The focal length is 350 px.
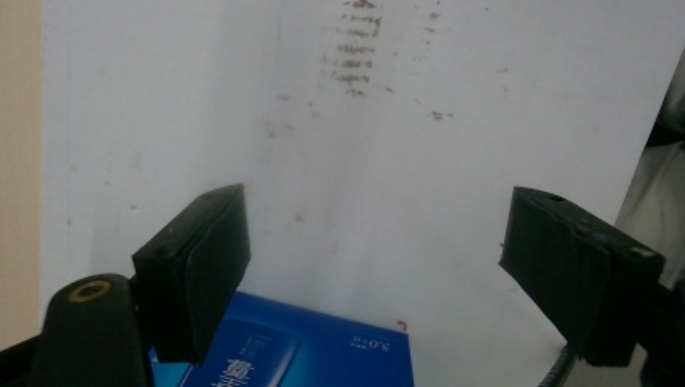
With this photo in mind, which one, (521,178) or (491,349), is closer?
(521,178)

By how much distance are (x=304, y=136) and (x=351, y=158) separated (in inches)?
1.70

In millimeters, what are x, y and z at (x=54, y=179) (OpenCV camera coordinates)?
(-266, -13, 320)

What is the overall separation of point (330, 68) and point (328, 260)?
0.16 metres

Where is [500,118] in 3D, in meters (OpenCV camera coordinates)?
(0.125, -0.060, 0.277)

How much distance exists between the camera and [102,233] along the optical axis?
32.7cm

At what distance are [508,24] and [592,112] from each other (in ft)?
0.31

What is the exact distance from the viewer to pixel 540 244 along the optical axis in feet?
0.28

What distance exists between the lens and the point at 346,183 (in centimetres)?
29.7

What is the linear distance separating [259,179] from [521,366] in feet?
0.95

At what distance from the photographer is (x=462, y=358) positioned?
1.052 ft

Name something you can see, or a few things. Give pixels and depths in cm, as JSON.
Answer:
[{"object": "blue box", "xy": [289, 352], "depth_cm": 26.1}]

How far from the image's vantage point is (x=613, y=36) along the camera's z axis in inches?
10.21

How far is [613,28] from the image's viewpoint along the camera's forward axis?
25.8cm

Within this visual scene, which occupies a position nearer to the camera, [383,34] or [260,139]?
[383,34]

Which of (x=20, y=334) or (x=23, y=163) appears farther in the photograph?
(x=20, y=334)

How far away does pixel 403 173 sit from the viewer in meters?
0.29

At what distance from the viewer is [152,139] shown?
0.30 metres
